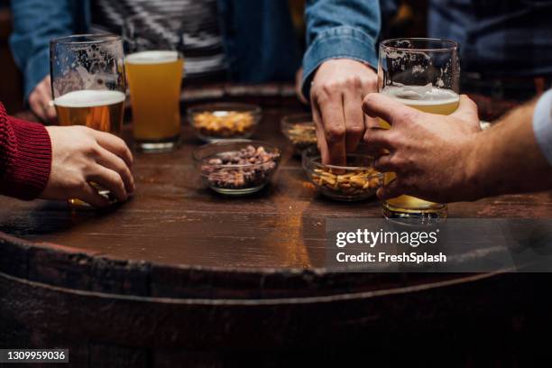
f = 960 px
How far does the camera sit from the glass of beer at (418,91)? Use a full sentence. The range from the camera to the glass of beer at (418,91) is 100.9cm.
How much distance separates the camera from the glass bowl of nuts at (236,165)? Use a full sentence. Looking through the camera, the glass bowl of nuts at (236,165) is about 111.4cm away.
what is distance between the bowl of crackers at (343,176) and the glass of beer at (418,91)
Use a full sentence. distance from the bowl of crackers at (343,176) to the glass of beer at (418,91) is roughly 13.7cm
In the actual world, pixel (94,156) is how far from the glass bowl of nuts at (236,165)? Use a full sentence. Between pixel (94,156) and the glass bowl of nuts at (236,165), the distance is 16.9cm.
